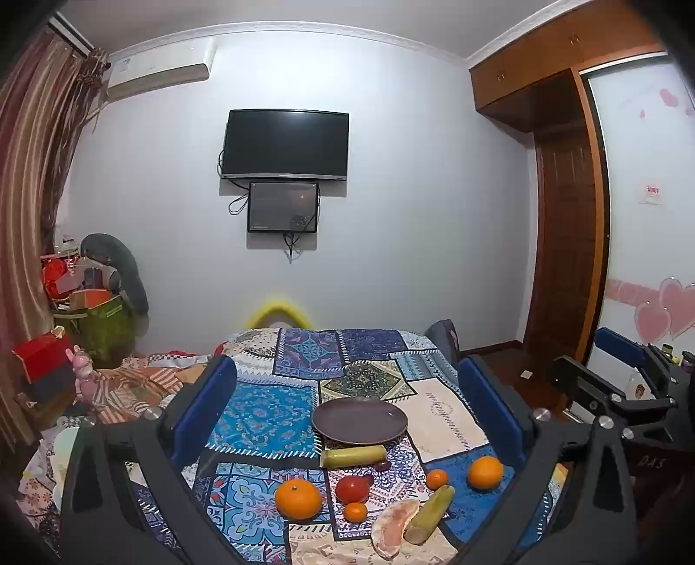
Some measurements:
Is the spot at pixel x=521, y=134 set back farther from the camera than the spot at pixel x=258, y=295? yep
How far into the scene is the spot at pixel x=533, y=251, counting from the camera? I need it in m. Looks like 1.95 meters.
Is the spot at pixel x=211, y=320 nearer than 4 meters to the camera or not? yep
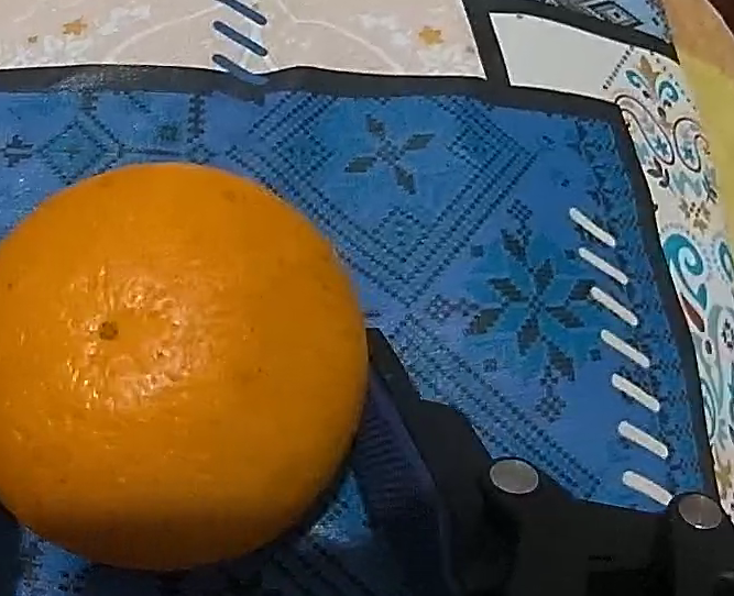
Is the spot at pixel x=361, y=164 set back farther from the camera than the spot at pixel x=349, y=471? yep
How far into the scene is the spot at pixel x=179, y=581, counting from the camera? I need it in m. Looks like 0.11 meters.
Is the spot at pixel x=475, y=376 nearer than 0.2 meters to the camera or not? yep
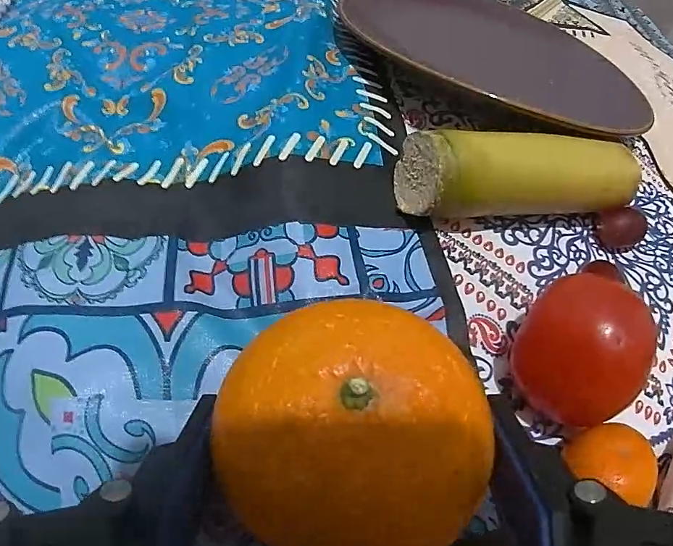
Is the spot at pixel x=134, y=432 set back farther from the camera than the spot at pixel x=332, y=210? nope
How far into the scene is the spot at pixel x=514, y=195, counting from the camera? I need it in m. Looks like 0.16 meters.
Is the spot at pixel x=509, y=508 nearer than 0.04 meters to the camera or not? nope
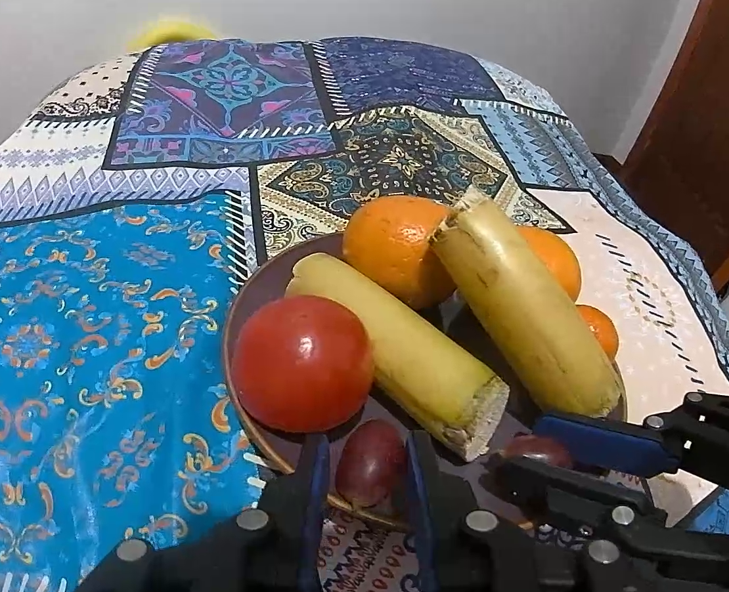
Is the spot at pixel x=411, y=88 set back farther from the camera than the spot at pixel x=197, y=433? yep
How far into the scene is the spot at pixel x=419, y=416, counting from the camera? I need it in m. Looks like 0.14 meters.
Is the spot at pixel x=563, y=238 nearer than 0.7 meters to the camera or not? yep
